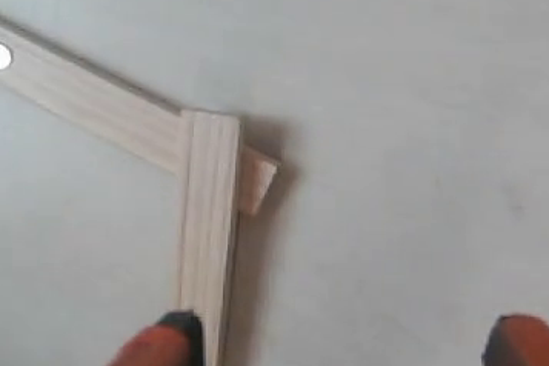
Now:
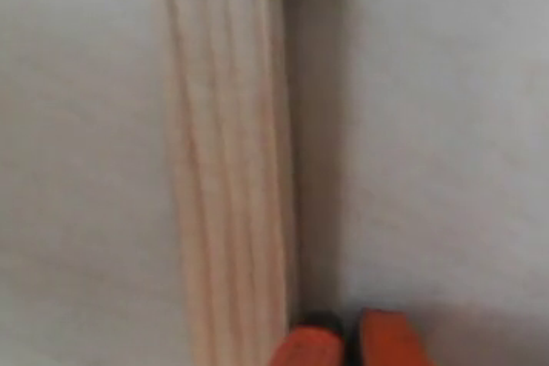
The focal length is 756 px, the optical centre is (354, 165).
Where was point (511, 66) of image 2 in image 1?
[356, 280]
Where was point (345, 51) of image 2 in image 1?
[276, 270]
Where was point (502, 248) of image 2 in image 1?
out of view
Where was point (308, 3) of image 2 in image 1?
[258, 247]
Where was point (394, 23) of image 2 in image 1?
[300, 258]
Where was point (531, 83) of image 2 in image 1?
[365, 288]
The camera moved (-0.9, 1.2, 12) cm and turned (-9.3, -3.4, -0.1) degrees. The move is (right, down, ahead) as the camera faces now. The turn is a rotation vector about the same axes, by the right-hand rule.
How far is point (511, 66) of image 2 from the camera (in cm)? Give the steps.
Same point in image 1: (356, 280)
Lens distortion: small
Corrected for the turn = (356, 280) rotated by (9.3, 3.4, 0.1) degrees = (401, 157)
Shift in x = 401 - 511 = -110 px
Pixels from centre = 401 - 354 = 47 px
Depth = (focal length * move right - pixels from centre * move ahead) / shift = (756 * (-0.9) - 47 * 12) / (-110) = (-680.4 - 564) / (-110) = -1244.4 / (-110) = 11.3 cm
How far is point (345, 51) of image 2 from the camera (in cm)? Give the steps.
Same point in image 1: (276, 270)
Lens distortion: small
Corrected for the turn = (276, 270) rotated by (9.3, 3.4, 0.1) degrees = (322, 146)
Shift in y = 146 - 51 = 95 px
Pixels from centre = 146 - 165 = -19 px
Depth = (focal length * move down - pixels from centre * move ahead) / shift = (756 * 1.2 - (-19) * 12) / 95 = (907.2 - (-228)) / 95 = 1135.2 / 95 = 11.9 cm
